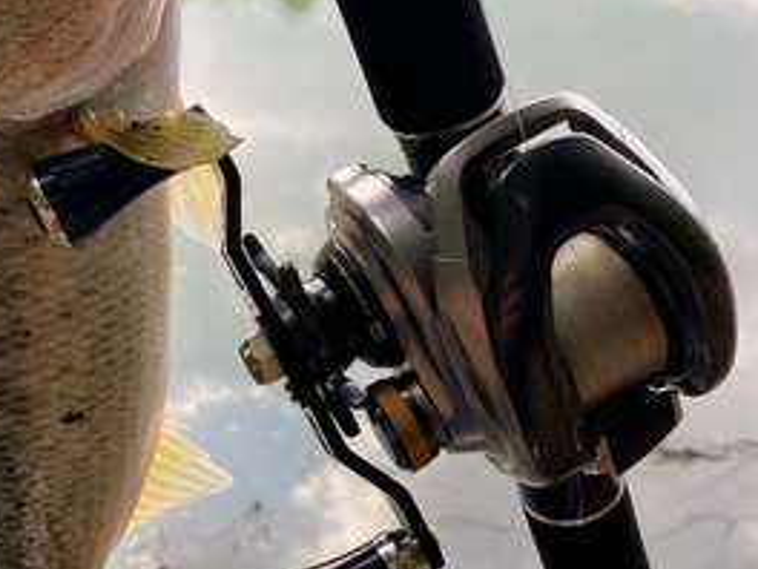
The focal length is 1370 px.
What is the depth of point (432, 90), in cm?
28.6
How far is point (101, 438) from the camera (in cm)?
35.0
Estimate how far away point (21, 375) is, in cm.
33.5
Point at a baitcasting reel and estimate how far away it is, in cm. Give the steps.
Location: (460, 326)
Edge pixels: (254, 377), (719, 257)
Apparent span = sqrt((719 - 254)**2 + (377 - 257)**2) = 480 px
True span ~ 8.9 cm
Distance = focal length * true span / apparent span = 1370 * 8.9 / 480 = 25.4 cm
